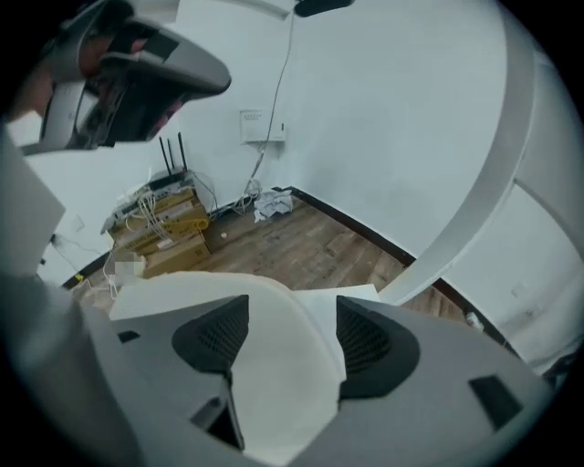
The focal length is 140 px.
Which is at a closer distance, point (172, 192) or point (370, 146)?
point (172, 192)

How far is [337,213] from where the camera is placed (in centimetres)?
93.9

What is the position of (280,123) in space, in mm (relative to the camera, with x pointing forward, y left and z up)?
(724, 74, 689)

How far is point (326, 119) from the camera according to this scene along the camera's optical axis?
0.67 m

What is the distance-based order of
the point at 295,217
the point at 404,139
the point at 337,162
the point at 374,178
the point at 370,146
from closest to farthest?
the point at 404,139
the point at 370,146
the point at 374,178
the point at 337,162
the point at 295,217

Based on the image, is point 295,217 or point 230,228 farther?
point 295,217

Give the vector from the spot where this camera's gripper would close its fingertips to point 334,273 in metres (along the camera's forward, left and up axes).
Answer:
(0.556, -0.219, -0.147)

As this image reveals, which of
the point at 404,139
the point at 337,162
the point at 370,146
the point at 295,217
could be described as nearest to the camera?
the point at 404,139

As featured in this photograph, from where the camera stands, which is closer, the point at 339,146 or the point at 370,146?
the point at 370,146

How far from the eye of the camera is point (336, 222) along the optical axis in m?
0.96

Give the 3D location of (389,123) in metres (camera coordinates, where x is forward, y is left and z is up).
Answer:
(0.458, -0.451, 0.514)

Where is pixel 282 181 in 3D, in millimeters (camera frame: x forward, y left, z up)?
(1101, 83, 431)

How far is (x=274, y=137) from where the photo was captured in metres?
0.77

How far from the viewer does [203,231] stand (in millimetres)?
800

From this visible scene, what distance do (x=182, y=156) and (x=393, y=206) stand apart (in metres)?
1.12

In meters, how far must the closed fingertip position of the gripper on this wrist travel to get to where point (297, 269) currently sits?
0.58

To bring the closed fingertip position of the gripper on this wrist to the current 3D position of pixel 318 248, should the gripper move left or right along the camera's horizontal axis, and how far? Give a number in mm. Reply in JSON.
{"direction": "right", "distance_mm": 158}

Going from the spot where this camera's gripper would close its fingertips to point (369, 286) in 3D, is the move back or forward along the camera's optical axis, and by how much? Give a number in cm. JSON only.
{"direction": "forward", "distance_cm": 6.2}

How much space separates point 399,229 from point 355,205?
29.9cm

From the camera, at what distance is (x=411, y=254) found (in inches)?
25.52

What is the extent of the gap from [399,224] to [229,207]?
41.90 inches

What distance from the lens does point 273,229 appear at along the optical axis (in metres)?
0.86

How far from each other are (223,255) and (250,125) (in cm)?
78.3

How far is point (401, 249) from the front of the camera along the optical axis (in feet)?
2.26

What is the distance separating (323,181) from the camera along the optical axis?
0.91 meters

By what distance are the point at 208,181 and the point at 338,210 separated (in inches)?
34.34

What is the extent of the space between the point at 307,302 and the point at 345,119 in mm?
873
